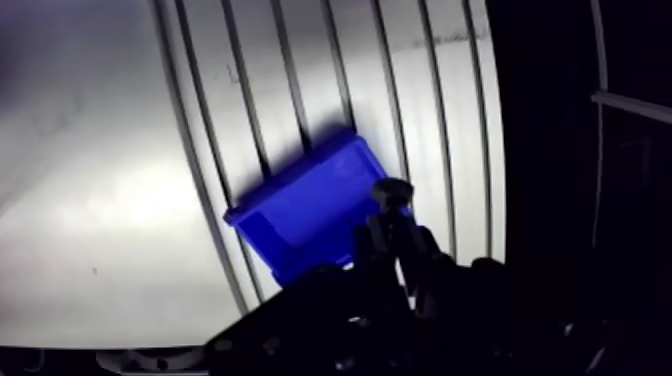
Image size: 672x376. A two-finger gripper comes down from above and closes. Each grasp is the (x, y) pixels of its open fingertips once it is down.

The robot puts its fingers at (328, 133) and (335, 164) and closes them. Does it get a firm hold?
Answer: Yes

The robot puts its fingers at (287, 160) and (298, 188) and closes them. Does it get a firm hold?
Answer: Yes

